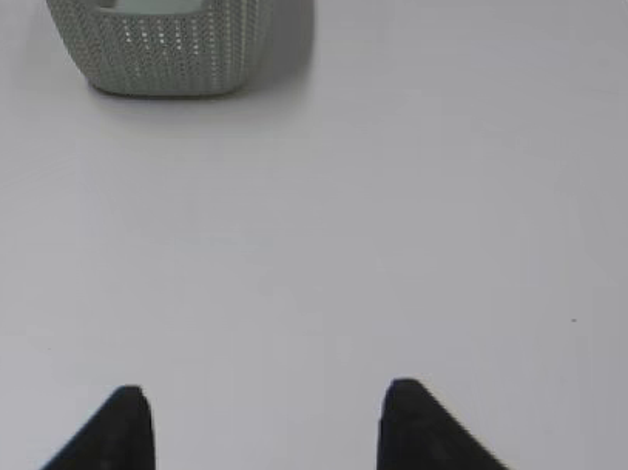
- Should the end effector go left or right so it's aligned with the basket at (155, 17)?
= left
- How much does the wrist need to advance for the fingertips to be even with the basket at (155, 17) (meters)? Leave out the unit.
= 0.382
